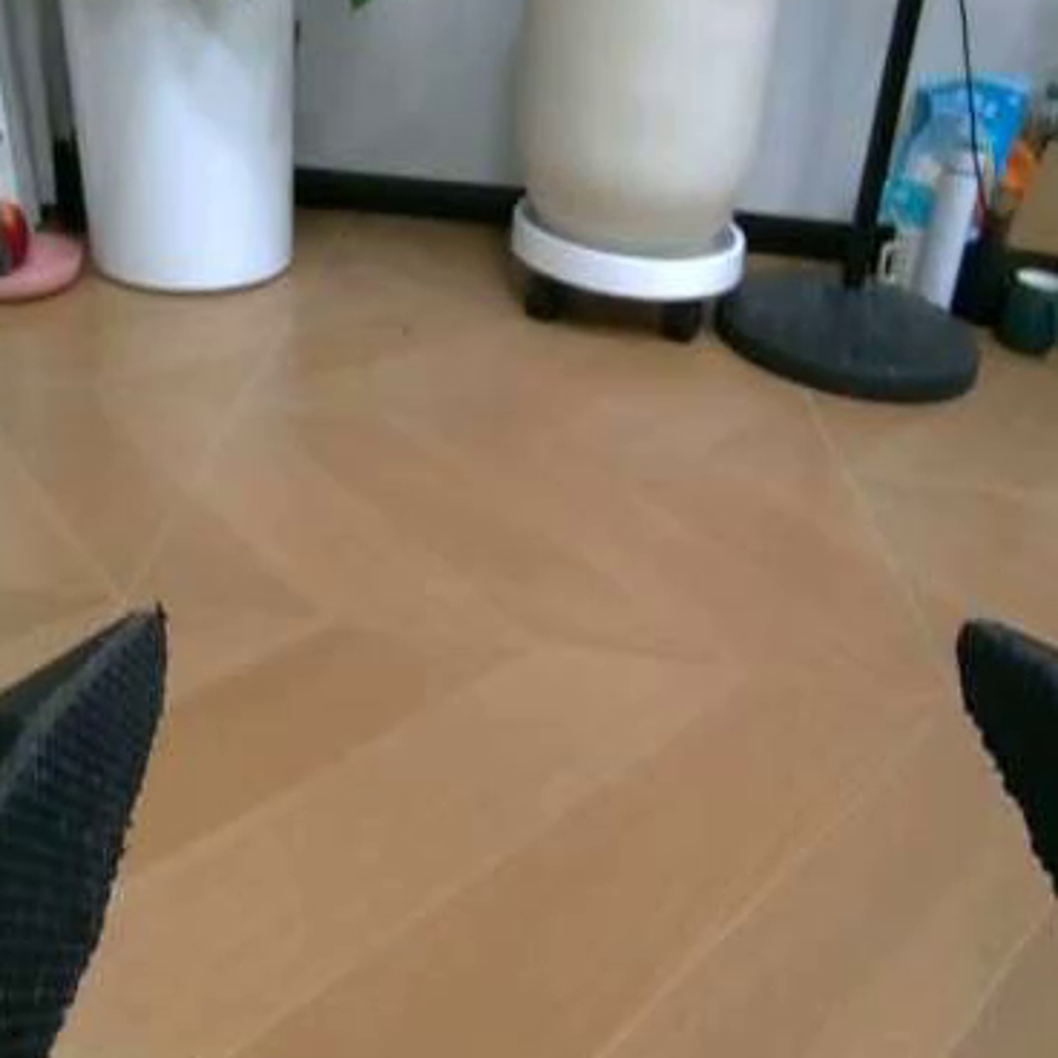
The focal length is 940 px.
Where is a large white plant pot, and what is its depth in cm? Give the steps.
Pixel: (179, 58)
Edges: (76, 109), (291, 109)
Size in pixels = 291 - 76 = 215 px
Actual size ~ 33.6 cm
Depth = focal length * actual size / size in pixels = 940 * 33.6 / 215 = 146.9 cm
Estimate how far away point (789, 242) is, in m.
1.903
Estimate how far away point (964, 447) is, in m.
1.279
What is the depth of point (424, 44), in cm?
183.7
